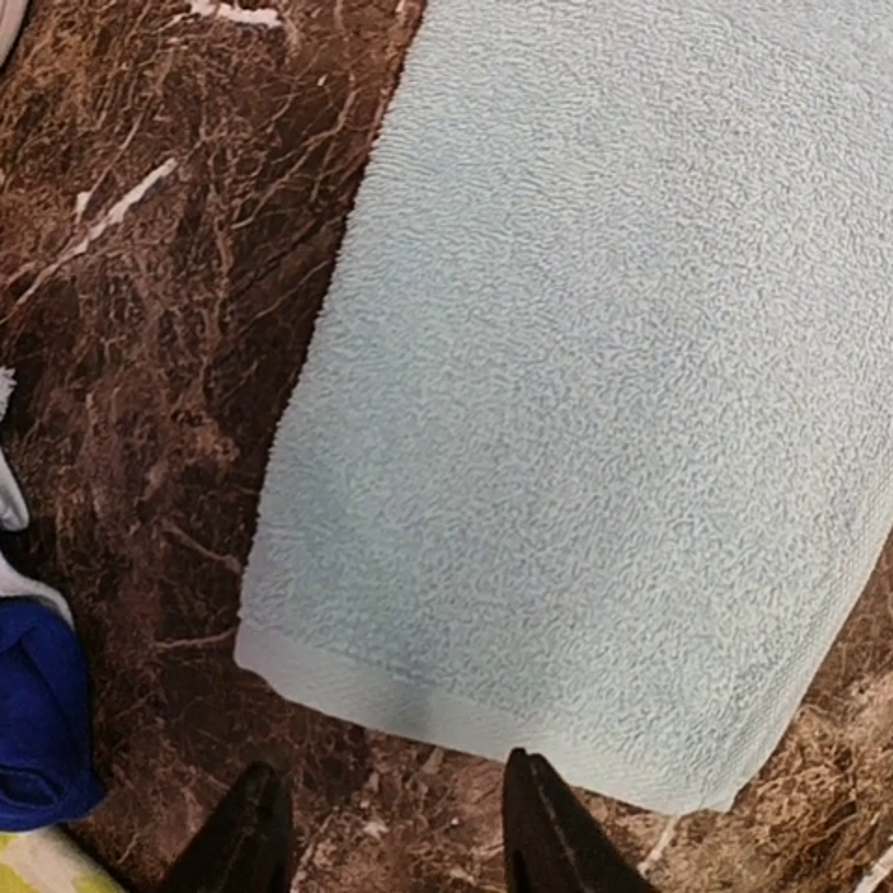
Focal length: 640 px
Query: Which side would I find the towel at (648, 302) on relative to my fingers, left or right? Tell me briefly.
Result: Hmm, right.
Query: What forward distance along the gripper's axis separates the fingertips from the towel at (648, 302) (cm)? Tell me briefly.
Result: Around 7.7 cm to go.
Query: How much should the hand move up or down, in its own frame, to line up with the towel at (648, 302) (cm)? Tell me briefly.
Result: Move 6.2 cm up.
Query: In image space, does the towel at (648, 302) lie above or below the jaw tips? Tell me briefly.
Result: The towel at (648, 302) appears above the jaw tips in the image.
